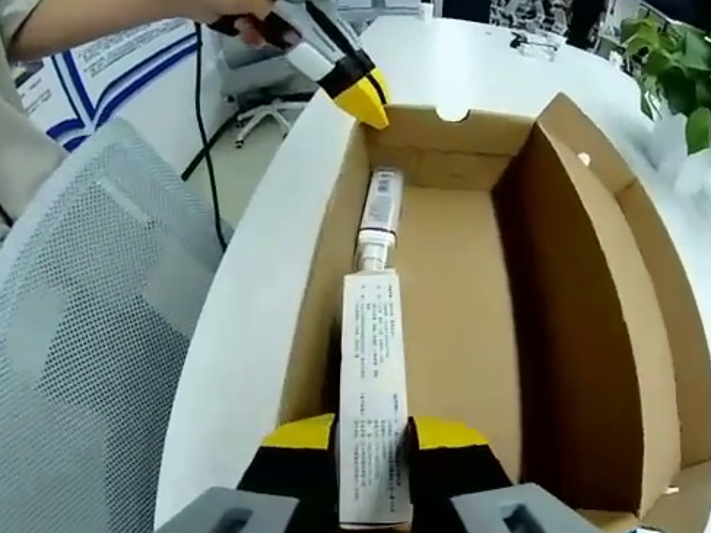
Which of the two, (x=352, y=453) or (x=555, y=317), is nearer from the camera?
(x=352, y=453)

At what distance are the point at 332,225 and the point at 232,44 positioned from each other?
210.4 centimetres

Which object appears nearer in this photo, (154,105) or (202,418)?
(202,418)

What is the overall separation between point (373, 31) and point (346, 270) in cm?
100.7

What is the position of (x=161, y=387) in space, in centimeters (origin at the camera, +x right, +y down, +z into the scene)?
(-16.8, 10.0, 21.1)

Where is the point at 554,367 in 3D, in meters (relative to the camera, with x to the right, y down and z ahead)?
(0.127, 0.064, 0.160)

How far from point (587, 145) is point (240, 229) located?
1.146 ft

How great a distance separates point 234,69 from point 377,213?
2.098 metres

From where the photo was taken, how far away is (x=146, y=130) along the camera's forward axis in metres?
1.277

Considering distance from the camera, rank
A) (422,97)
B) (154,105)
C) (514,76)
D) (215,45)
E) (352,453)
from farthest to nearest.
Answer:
(215,45)
(154,105)
(514,76)
(422,97)
(352,453)

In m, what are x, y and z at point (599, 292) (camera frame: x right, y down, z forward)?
(0.134, 0.013, 0.130)

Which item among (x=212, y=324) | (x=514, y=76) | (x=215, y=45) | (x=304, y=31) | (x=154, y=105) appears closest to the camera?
(x=304, y=31)

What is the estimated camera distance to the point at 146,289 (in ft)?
0.712

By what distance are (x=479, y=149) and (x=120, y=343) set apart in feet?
1.144

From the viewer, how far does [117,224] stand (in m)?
0.195

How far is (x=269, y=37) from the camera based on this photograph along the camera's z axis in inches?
6.76

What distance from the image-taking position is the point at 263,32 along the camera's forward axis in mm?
171

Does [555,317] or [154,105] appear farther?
[154,105]

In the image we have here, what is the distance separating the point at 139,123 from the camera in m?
1.203

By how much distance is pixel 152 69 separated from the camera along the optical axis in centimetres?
112.5

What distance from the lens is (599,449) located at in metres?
0.097

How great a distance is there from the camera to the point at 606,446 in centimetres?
9.3

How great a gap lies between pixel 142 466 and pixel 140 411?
5.1 cm
